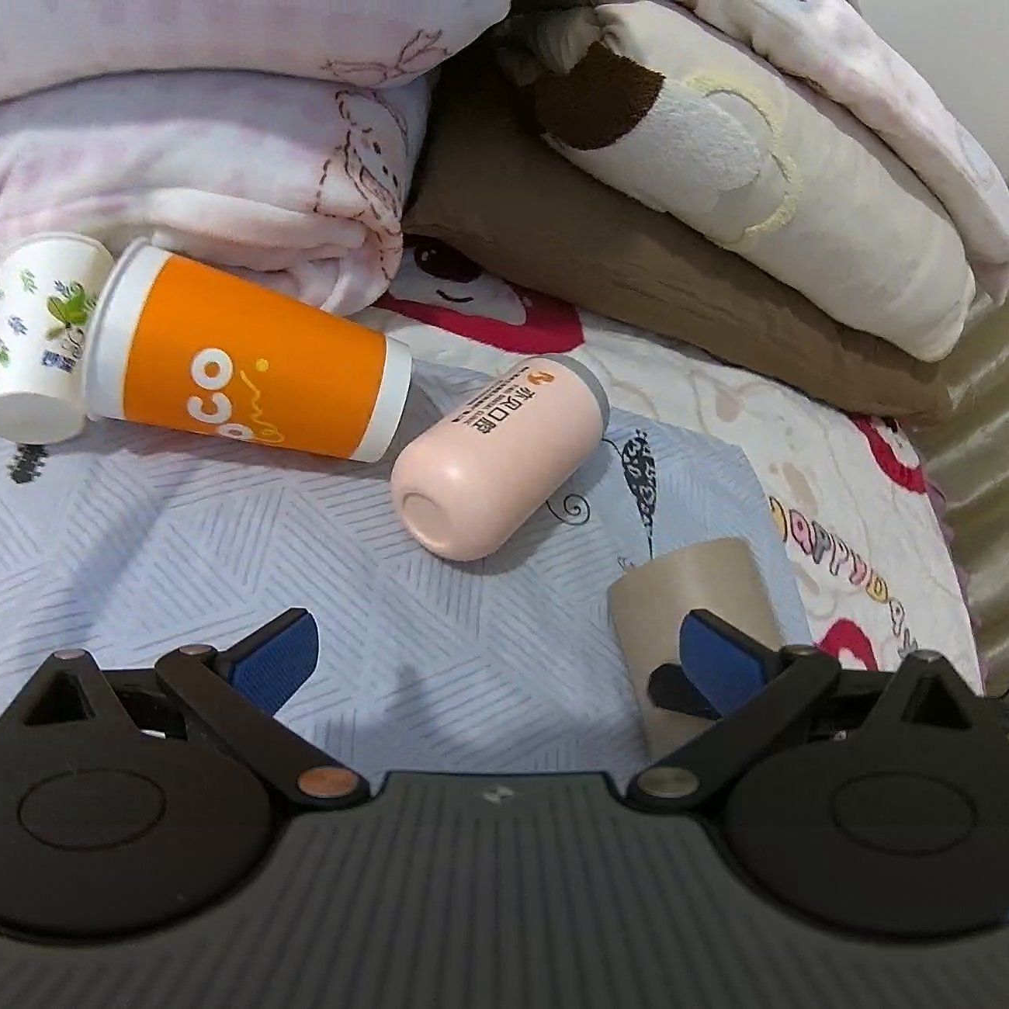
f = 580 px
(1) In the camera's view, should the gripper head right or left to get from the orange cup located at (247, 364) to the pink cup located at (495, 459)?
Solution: right
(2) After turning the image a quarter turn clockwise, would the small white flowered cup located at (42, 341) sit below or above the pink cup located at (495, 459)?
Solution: above
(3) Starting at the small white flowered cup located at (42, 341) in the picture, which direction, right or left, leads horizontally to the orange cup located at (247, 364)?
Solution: right
